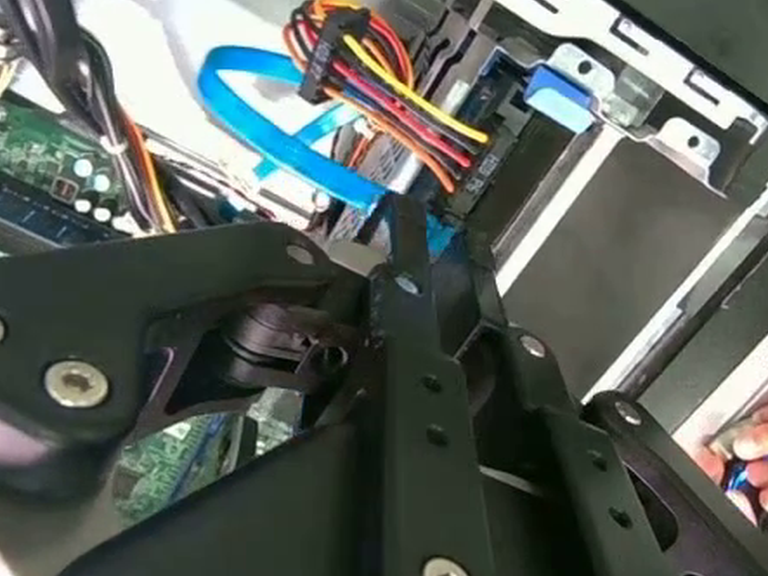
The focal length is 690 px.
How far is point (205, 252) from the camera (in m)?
0.099
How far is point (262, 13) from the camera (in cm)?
30.4
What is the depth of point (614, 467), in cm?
9.2
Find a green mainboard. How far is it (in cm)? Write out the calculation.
Pixel: (28, 148)
Endpoints: (40, 188), (64, 127)
Apparent span = √((64 − 40)² + (188 − 127)²) = 66 px
Physical span ≈ 3.1 cm
Distance = focal length × physical span / apparent span = 690 × 3.1 / 66 = 32.4 cm
